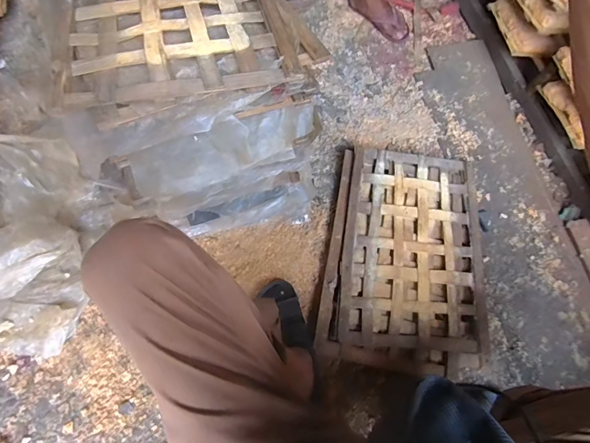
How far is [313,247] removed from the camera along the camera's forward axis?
0.856m

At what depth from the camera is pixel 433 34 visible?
3.949ft

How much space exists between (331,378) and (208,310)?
0.469 m

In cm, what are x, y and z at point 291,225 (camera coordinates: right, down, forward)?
(-0.9, 1.0, 87.5)

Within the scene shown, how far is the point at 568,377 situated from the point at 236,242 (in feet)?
2.696

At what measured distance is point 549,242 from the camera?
898 mm

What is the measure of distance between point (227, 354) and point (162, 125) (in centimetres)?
32.2

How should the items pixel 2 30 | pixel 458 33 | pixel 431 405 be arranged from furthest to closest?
pixel 458 33 > pixel 2 30 > pixel 431 405

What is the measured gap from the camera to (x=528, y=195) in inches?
36.94

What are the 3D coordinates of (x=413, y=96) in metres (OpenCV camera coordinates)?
(0.378, -0.399, 1.098)

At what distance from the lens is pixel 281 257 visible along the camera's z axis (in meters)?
0.842

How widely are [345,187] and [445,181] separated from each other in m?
0.271

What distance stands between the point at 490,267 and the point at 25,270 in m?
1.068

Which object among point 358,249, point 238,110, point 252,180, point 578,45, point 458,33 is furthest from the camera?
point 458,33

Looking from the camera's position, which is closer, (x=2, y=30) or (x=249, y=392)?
(x=249, y=392)

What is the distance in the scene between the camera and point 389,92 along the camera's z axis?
110.8cm

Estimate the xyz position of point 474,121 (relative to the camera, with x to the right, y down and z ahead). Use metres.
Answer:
(0.535, -0.298, 1.029)

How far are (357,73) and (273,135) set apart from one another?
27.35 inches

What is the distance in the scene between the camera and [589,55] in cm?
20.8

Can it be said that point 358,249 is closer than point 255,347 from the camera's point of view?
No

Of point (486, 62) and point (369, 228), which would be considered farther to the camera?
point (486, 62)

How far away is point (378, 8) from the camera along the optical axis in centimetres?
114.9

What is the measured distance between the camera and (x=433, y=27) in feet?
3.982
